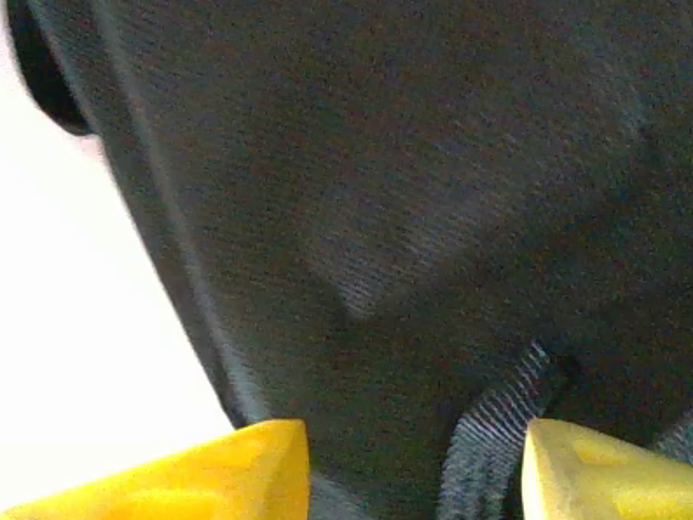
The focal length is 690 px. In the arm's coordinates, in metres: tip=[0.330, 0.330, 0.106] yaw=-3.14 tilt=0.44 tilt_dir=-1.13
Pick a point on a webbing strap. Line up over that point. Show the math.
Webbing strap: pixel (489, 463)
Spot straight below the gripper: (430, 424)
Gap right in the image ≈ 0.009 m
Gap up in the image ≈ -0.005 m
Image right, in the arm's axes = (cos(yaw), sin(yaw)) = (cos(-3.14), sin(-3.14)) = (-1.000, -0.002)
Image up, in the arm's axes = (-sin(yaw), cos(yaw)) = (0.002, -1.000)
Move = gap right × image right + gap up × image up = 0.009 × (-1.000, -0.002) + (-0.005) × (0.002, -1.000) = (-0.009, 0.005) m
New position = tip + move = (0.330, 0.330) + (-0.009, 0.005) = (0.321, 0.335) m
Distance to move = √((-0.009)² + 0.005²) = 0.010 m
Lined up already (within 0.02 m)? 0.010 < 0.02, so yes
